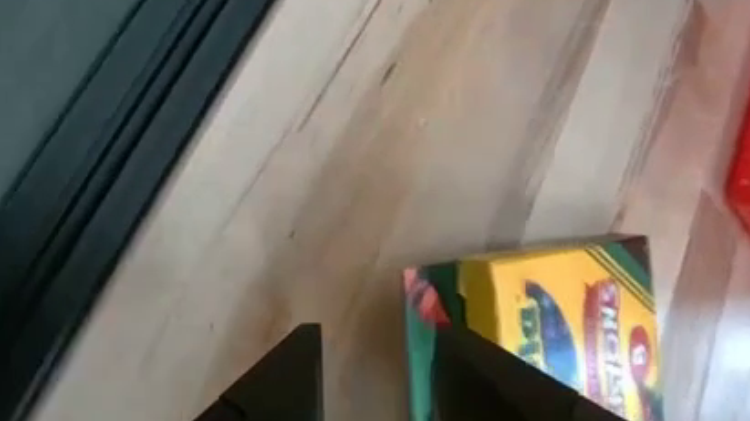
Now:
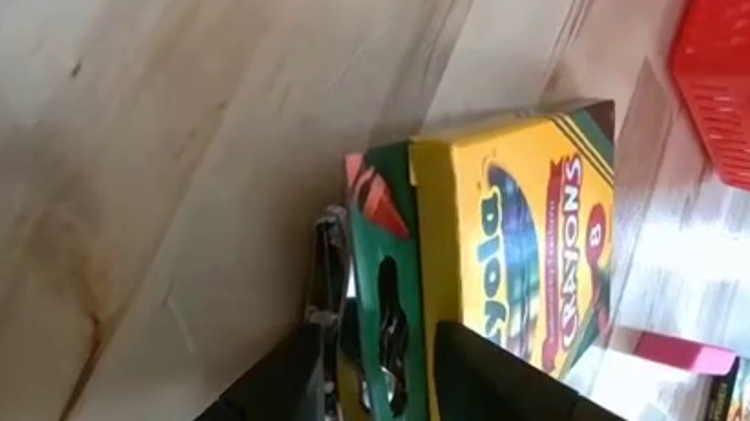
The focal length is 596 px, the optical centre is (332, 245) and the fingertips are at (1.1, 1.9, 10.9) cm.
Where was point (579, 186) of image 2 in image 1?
[617, 308]
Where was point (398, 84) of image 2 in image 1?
[494, 226]
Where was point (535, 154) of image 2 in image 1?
[570, 276]
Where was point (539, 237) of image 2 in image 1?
[578, 349]
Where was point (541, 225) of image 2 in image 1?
[579, 337]
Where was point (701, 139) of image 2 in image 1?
out of view
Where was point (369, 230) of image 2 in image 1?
[422, 330]
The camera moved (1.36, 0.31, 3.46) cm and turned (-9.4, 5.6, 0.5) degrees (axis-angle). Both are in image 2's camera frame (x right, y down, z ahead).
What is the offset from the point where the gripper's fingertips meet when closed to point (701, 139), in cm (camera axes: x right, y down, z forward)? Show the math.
In image 1: out of view, so can't triangulate
Depth by eye ~ 25.4 cm
Right of the camera ~ 15.9 cm
Down from the camera ~ -4.6 cm
Offset = (right, down, depth) - fingertips = (15.9, -4.6, 25.4) - (1.1, 1.9, 10.9) = (14.8, -6.5, 14.5) cm
Would closing now pinch that exact spot? no
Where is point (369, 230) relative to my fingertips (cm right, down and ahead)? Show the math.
In image 1: (422, 330)
Lens distortion: small
Corrected for the turn = (422, 330) rotated by (9.4, -5.6, -0.5) degrees = (363, 231)
Shift in x = 363 - 369 = -6 px, too small to triangulate
Depth by eye ~ 9.7 cm
Right of the camera = (x - centre x) * depth / focal length = (369 - 332) * 9.7 / 596 = 0.6 cm
Down from the camera = (y - centre y) * depth / focal length = (230 - 245) * 9.7 / 596 = -0.2 cm
Offset = (right, down, depth) - fingertips = (0.6, -0.2, 9.7) - (1.1, 1.9, 10.9) = (-0.5, -2.1, -1.2) cm
Would closing now pinch that exact spot? no
